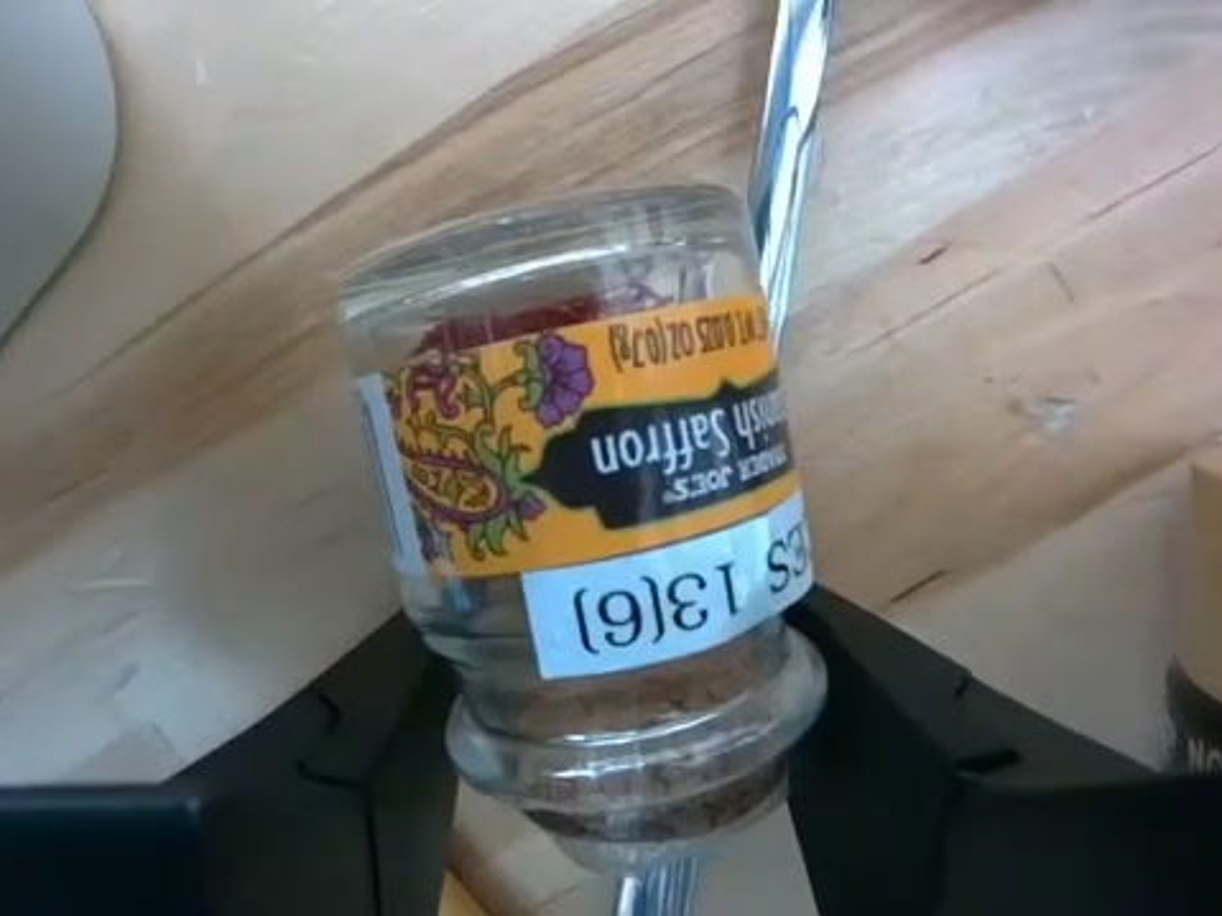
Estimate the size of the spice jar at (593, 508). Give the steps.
True size ≈ 5.7 cm
Endpoints: (532, 209), (666, 858)
Size in the image = sqrt((666 - 532)^2 + (858 - 209)^2) = 663 px
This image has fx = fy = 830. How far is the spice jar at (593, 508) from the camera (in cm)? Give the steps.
Depth = focal length * true size / size in the image = 830 * 5.7 / 663 = 7.1 cm
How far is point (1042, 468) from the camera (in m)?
0.106
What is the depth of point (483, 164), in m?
0.101
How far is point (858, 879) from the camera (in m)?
0.076
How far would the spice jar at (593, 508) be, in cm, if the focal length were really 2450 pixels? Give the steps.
Depth = focal length * true size / size in the image = 2450 * 5.7 / 663 = 21.1 cm
